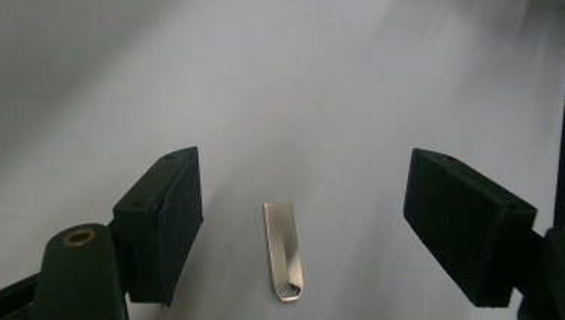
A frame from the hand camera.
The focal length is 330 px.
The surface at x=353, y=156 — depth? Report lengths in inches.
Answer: About 6.3 in
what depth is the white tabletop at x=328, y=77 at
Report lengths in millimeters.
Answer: About 173 mm
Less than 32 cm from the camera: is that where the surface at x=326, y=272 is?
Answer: Yes
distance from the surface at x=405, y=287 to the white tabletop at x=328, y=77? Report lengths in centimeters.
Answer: About 10.8 cm
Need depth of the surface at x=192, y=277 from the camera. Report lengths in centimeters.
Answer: About 12.1 cm
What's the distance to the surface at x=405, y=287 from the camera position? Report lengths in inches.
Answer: About 5.6 in
